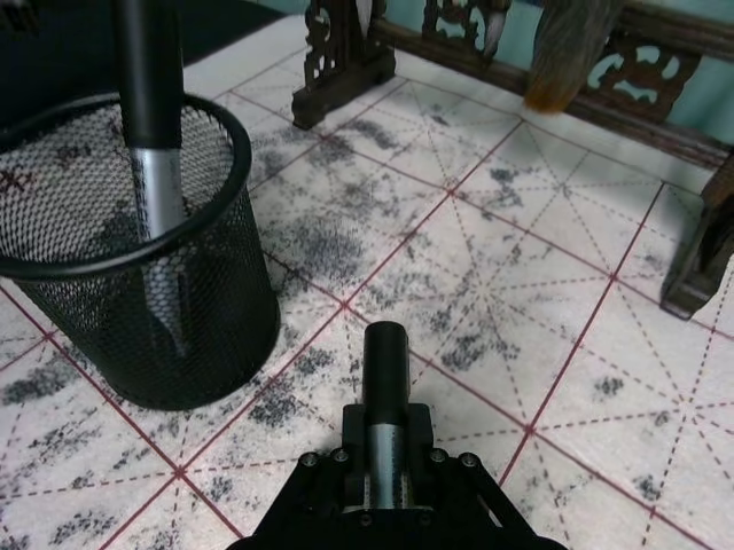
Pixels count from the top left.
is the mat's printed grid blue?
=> No, the grid lines are red.
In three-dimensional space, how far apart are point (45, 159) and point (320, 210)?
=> 135mm
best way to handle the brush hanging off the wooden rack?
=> Avoid squeezing the bristles and lift it gently by its handle so the carved rack doesn't get knocked.
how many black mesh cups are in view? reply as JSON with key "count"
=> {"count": 1}
